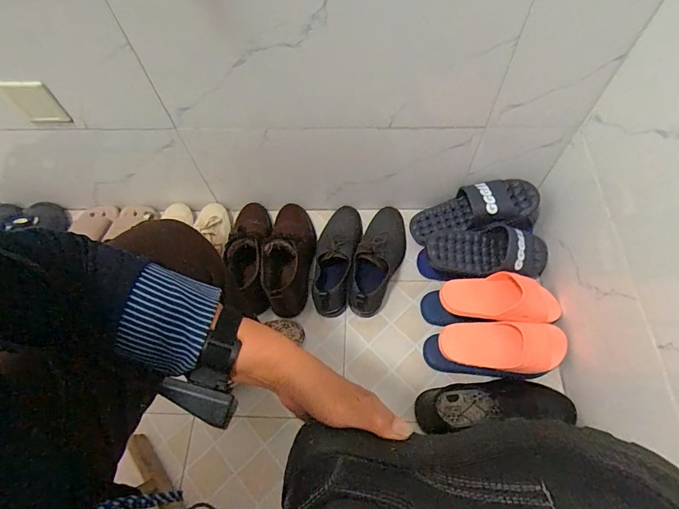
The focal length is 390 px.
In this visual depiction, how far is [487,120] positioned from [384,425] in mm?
607

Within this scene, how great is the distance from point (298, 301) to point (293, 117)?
1.274 feet

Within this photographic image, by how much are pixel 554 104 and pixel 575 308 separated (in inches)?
15.34

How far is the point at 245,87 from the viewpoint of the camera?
0.685 meters

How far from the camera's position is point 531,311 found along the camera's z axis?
29.21 inches

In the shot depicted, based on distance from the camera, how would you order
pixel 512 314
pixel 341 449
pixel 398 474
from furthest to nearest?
pixel 512 314 → pixel 341 449 → pixel 398 474

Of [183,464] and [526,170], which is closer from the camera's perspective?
[183,464]

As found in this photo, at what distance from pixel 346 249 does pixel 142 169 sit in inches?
20.07

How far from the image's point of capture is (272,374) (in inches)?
14.07

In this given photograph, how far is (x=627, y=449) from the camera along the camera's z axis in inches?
10.43

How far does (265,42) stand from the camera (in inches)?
23.65

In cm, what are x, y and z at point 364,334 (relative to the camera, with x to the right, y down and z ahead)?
(5.3, 17.3, 84.5)

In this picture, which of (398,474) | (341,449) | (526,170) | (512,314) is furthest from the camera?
(526,170)

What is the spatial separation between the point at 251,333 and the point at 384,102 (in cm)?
50.1

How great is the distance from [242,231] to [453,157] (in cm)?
47.3

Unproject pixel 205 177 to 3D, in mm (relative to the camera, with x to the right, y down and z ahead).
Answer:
(-312, -180, 907)

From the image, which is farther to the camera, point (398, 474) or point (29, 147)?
point (29, 147)

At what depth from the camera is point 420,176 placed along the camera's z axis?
0.872 m

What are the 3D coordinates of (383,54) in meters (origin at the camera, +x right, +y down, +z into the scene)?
(0.070, -0.319, 0.620)

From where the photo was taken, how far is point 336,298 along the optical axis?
2.614ft

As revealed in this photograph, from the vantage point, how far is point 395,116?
0.718m

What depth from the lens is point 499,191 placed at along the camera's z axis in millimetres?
852

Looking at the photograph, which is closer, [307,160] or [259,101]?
[259,101]
